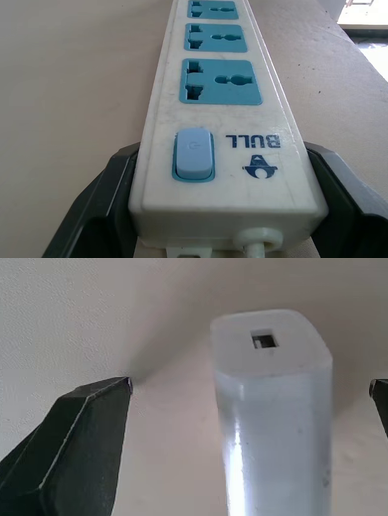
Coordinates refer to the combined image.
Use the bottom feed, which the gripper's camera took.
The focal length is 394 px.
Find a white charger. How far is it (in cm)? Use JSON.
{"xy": [273, 432], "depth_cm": 7.9}
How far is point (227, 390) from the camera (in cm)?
7.8
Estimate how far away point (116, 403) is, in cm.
8.7
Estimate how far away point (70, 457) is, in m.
0.065
